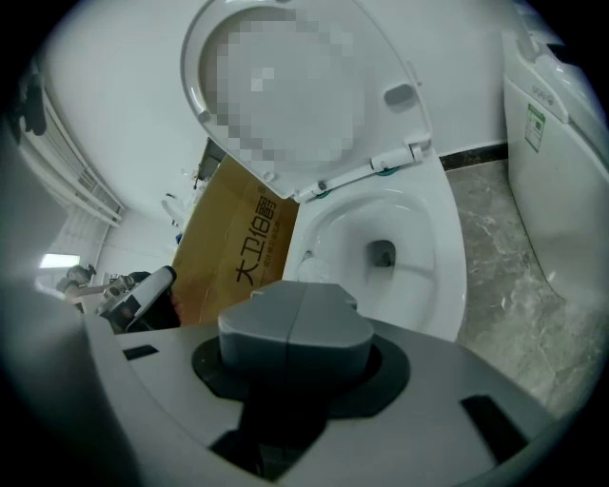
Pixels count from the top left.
Is the spot at (237, 252) in front of the spot at (221, 119), as seen from the camera?
=> no
what depth is the spot at (178, 167) at
I need it in millimeters. Tell me briefly.
=> 683 mm or so.
What's the camera's distance to the spot at (425, 146) (millimeters)? Tell me briefly.
=> Around 160 mm.
